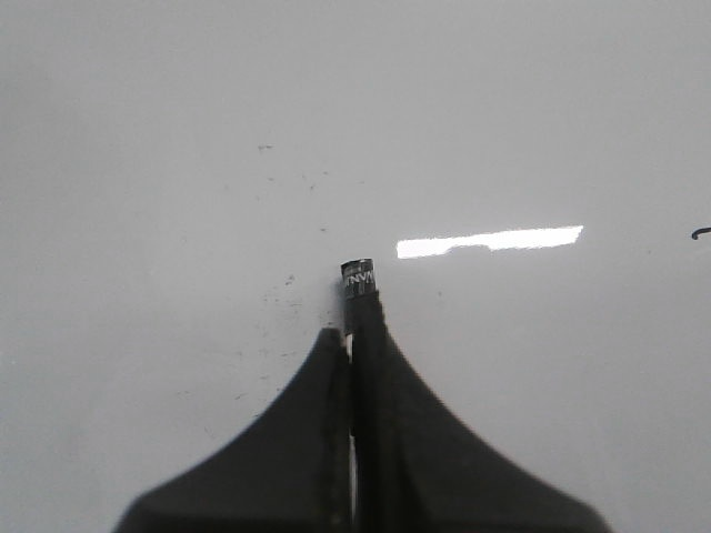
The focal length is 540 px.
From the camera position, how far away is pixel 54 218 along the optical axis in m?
0.40

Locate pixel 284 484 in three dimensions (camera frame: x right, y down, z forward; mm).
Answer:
(-8, 27, 62)

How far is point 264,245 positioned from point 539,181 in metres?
0.20

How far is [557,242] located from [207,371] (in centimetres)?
25.9

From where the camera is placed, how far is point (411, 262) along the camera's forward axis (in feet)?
1.25

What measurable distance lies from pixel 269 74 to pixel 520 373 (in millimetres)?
276

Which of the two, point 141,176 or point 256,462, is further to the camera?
point 141,176

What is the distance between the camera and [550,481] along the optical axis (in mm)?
360

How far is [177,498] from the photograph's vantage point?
2.26 inches

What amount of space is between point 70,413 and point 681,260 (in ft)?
1.42

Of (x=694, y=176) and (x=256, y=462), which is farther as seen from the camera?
(x=694, y=176)

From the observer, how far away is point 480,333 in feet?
1.22

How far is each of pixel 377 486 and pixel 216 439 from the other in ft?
1.07

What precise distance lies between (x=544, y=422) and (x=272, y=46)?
0.33 m

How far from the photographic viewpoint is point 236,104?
0.40m

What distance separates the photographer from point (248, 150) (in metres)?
0.40

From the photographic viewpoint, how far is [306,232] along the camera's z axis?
387 mm

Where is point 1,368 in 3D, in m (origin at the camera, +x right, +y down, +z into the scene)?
(-0.253, 0.090, 0.391)

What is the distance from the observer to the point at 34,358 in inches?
15.35

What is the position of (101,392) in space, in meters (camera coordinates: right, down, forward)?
(-0.178, 0.105, 0.384)
